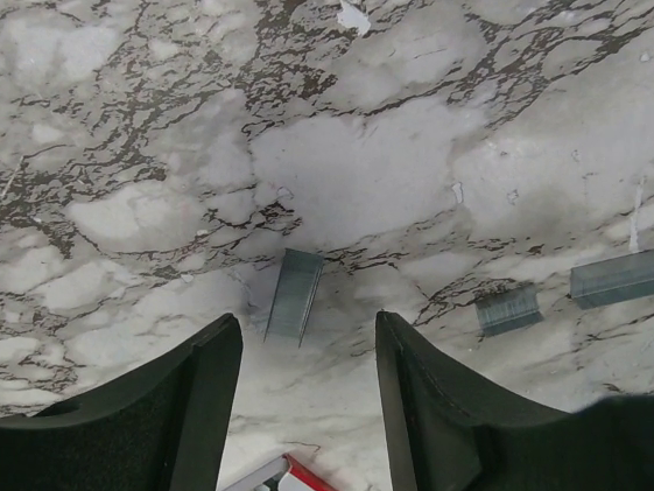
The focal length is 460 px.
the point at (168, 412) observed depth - 8.1 cm
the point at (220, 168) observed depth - 13.3 cm
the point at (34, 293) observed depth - 15.0 cm
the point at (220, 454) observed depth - 11.9 cm
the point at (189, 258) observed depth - 14.6 cm
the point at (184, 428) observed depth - 9.0 cm
